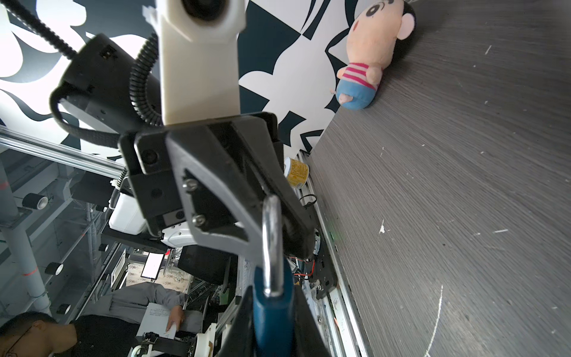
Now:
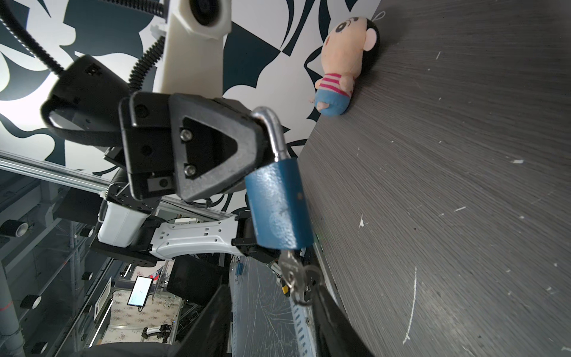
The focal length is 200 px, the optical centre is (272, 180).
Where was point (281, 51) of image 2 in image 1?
[301, 34]
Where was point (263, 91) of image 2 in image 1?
[279, 78]
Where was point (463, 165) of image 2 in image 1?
[509, 183]
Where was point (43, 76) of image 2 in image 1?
[56, 58]
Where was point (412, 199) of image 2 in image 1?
[443, 212]
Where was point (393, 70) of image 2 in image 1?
[429, 63]
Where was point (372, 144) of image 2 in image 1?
[399, 145]
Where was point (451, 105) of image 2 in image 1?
[500, 112]
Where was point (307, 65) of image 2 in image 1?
[329, 50]
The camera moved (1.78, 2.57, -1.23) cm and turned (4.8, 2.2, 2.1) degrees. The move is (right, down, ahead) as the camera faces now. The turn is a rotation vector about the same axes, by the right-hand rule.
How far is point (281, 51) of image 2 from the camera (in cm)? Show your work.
In image 1: (301, 34)
Lens distortion: small, but non-square pixels can throw off triangulation
Estimated depth ≈ 52.7 cm
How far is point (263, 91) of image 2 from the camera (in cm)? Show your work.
In image 1: (279, 78)
Lens distortion: small, but non-square pixels can throw off triangulation
Estimated depth ≈ 57.3 cm
